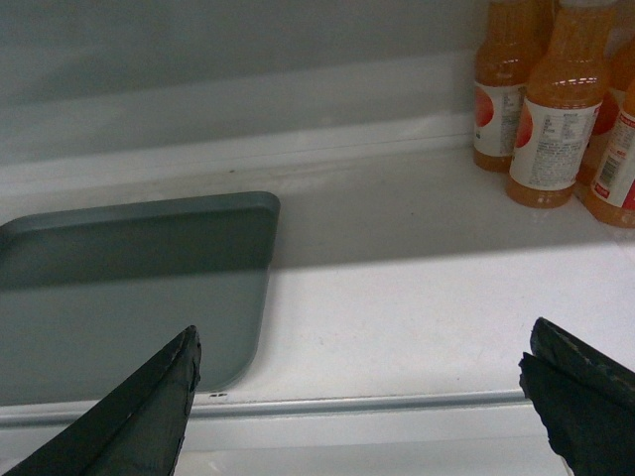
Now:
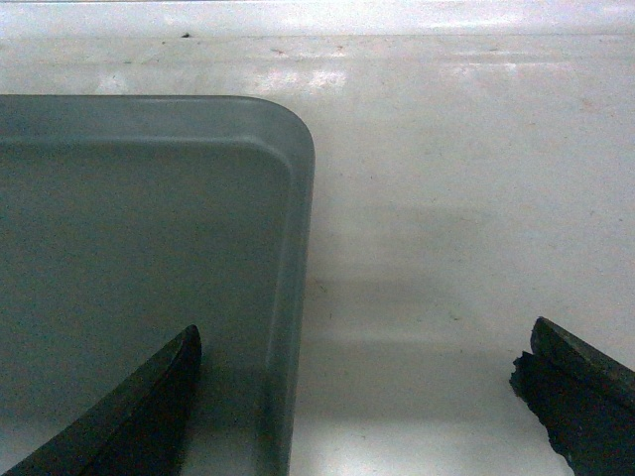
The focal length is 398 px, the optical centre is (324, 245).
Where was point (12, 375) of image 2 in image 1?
[202, 268]
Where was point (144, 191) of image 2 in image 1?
[229, 223]
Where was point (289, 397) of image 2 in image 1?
[276, 264]
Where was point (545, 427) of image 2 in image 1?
on the gripper
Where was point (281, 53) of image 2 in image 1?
[271, 174]
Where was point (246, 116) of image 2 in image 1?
[260, 197]
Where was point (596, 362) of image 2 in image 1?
on the gripper
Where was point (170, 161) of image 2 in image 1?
[235, 214]
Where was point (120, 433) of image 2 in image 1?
on the gripper
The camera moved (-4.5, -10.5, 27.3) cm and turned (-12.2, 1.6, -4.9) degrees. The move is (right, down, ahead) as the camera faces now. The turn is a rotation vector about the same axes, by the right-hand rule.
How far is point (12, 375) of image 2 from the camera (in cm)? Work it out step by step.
In image 1: (202, 268)
Lens distortion: small
Corrected for the turn = (202, 268) rotated by (12.2, -1.6, 4.9) degrees = (190, 171)
Parallax in y = 171 − 375 = -204 px
Pixels from centre = 171 − 245 = -74 px
Depth = (focal length × move down − pixels from centre × move ahead) / parallax = (398 × (-10.5) − (-74) × 27.3) / (-204) = (-4179 − (-2020.2)) / (-204) = -2158.8 / (-204) = 10.6 cm
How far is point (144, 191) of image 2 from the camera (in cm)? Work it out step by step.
In image 1: (229, 223)
Lens distortion: small
Corrected for the turn = (229, 223) rotated by (12.2, -1.6, 4.9) degrees = (219, 126)
Parallax in x = 219 − 144 = 75 px
Pixels from centre = 219 − 324 = -105 px
Depth = (focal length × move right − pixels from centre × move ahead) / parallax = (398 × (-4.5) − (-105) × 27.3) / 75 = (-1791 − (-2866.5)) / 75 = 1075.5 / 75 = 14.3 cm
